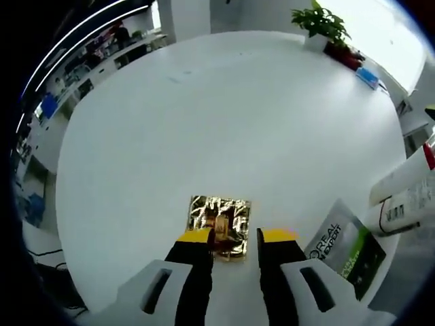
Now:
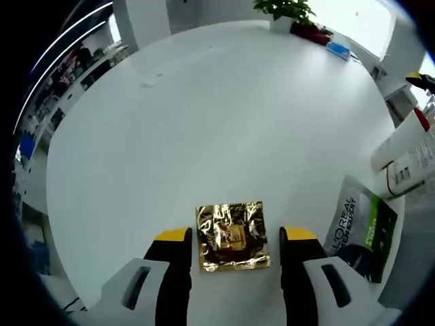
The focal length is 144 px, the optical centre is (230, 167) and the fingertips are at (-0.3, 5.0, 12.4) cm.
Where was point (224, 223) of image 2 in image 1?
[213, 214]
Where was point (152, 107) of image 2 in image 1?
[176, 101]
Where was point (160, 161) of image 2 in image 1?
[172, 150]
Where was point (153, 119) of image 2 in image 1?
[175, 112]
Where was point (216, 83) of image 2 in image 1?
[239, 91]
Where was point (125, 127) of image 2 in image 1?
[148, 113]
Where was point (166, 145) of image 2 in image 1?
[181, 138]
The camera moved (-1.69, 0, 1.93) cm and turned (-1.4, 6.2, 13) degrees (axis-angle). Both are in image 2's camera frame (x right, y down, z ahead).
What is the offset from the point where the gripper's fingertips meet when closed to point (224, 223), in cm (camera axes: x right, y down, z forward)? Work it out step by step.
Same point in image 1: (213, 214)
Lens distortion: small
Without the rotation = (213, 214) rotated by (1.4, -6.2, -13) degrees = (208, 215)
Parallax in x = 208 - 224 = -16 px
Pixels from centre = 208 - 230 = -22 px
Depth = (focal length × move right - pixels from centre × move ahead) / parallax = (144 × (-1.69) - (-22) × 1.93) / (-16) = (-243.36 - (-42.46)) / (-16) = -200.9 / (-16) = 12.6 cm
Right of the camera ≈ -0.5 cm
Down from the camera ≈ 5.1 cm
Offset = (right, down, depth) - fingertips = (-0.5, 5.1, 12.6) - (-0.3, 5.0, 12.4) = (-0.2, 0.1, 0.2) cm
Would closing now pinch that exact spot? yes
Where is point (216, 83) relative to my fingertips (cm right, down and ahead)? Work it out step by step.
Same point in image 1: (239, 91)
Lens distortion: too large to triangulate
Estimated depth ≈ 21.5 cm
Right of the camera ≈ -2.4 cm
Down from the camera ≈ -14.2 cm
Offset = (right, down, depth) - fingertips = (-2.4, -14.2, 21.5) - (-0.3, 5.0, 12.4) = (-2.1, -19.2, 9.1) cm
Would closing now pinch that exact spot? no
